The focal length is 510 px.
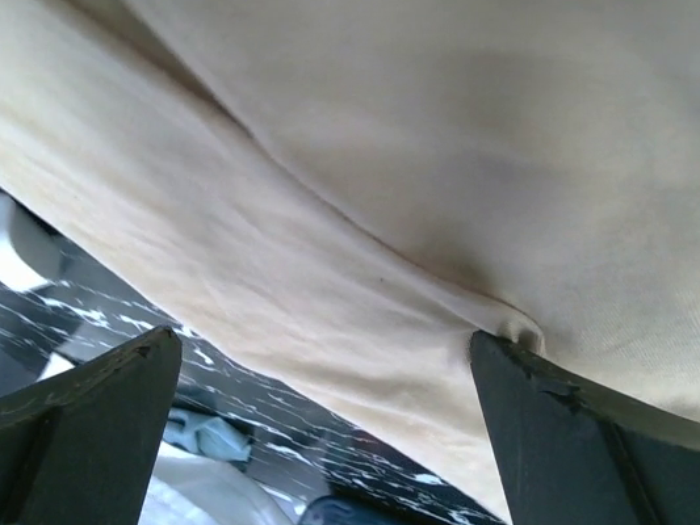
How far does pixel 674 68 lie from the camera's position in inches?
3.10

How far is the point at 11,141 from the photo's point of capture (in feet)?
0.534

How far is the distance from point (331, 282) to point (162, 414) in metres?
0.058

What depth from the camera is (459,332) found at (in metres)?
0.144

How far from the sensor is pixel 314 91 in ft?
0.349

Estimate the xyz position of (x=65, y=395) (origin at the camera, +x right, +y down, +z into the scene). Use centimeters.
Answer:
(-4.9, 2.3, 8.6)

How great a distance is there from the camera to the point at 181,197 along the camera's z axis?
0.147 meters

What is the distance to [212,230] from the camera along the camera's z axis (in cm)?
15.1

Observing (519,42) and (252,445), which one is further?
(252,445)

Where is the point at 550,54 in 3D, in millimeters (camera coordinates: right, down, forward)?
(32, -33, 83)

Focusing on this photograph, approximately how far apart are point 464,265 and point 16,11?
0.123 metres

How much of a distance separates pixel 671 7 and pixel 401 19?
39 mm

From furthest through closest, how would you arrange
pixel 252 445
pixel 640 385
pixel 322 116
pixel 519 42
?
pixel 252 445 → pixel 640 385 → pixel 322 116 → pixel 519 42

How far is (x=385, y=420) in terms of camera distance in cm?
19.4

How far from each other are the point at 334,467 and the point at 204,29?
1.153 feet

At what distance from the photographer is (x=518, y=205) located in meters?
0.107

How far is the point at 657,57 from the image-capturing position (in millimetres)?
78

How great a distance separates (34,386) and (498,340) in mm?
103

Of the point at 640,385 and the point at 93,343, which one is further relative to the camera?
the point at 93,343

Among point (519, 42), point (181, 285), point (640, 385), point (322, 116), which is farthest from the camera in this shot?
point (181, 285)

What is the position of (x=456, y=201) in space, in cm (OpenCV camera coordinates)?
(2.3, -1.3, 11.2)

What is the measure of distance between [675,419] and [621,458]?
0.051ft

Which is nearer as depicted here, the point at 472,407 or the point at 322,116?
the point at 322,116
